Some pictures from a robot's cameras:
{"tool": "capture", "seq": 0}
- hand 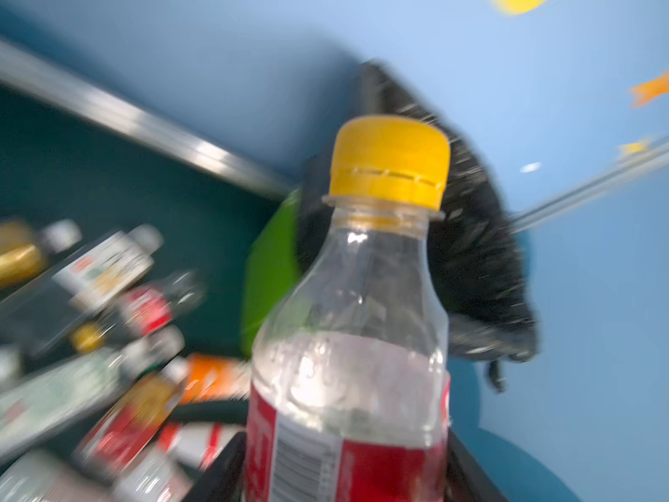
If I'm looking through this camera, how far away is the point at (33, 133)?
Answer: Roughly 0.426 m from the viewpoint.
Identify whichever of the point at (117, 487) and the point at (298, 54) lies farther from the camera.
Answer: I'd go with the point at (298, 54).
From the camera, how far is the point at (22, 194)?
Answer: I'd say 0.391 m.
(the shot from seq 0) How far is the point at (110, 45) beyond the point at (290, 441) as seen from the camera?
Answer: Close to 0.339 m.
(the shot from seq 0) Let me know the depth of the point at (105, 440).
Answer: It's roughly 0.307 m from the lens.
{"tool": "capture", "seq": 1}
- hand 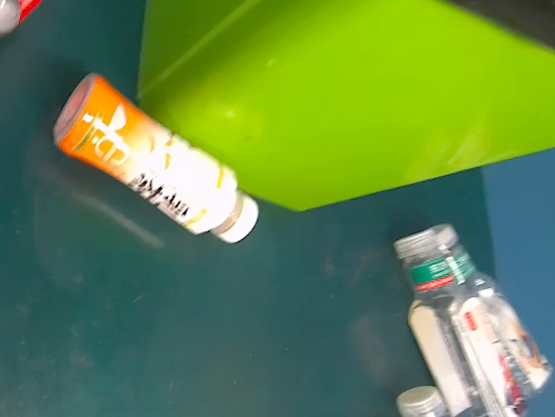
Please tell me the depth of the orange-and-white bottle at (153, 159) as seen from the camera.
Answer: The camera is 0.390 m from the orange-and-white bottle at (153, 159).
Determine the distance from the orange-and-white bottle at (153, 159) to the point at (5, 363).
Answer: They're about 0.176 m apart.
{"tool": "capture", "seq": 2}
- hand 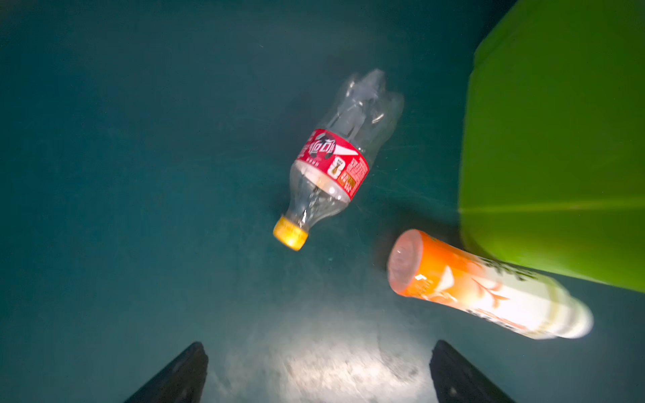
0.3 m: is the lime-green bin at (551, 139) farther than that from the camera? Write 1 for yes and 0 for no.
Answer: 0
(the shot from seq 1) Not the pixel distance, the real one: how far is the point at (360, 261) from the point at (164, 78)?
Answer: I get 0.312 m.
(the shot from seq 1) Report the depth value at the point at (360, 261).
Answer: 0.638 m.
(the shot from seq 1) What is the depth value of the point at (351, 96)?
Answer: Depth: 0.405 m.
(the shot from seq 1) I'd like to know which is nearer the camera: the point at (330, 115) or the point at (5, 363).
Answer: Looks like the point at (5, 363).
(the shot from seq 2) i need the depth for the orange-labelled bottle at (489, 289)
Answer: Depth: 0.198 m.
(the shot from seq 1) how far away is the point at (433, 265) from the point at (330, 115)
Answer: 0.302 m
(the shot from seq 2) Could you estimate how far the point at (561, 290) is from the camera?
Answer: Roughly 0.216 m.
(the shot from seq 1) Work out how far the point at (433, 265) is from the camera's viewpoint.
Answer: About 0.674 m.
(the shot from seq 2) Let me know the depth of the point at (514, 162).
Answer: 0.185 m, roughly.
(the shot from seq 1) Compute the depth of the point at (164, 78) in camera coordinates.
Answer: I'd say 0.428 m.
